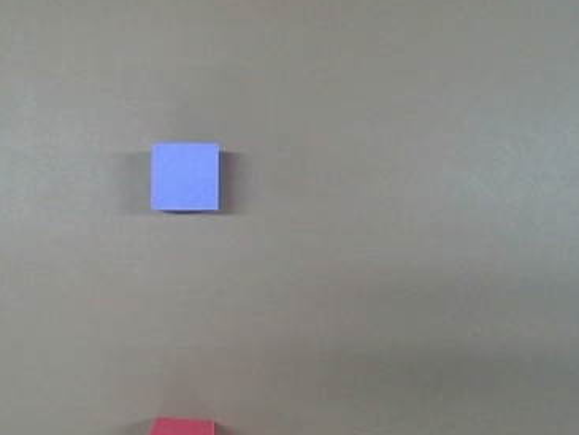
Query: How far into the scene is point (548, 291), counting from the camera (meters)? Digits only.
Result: 0.648
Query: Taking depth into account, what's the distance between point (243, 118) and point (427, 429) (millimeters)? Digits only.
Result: 365
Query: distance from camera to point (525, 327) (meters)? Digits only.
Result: 0.645
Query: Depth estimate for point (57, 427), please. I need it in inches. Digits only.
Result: 23.4
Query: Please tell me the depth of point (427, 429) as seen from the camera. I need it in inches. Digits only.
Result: 25.0
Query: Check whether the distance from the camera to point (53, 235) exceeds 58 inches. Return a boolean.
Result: False
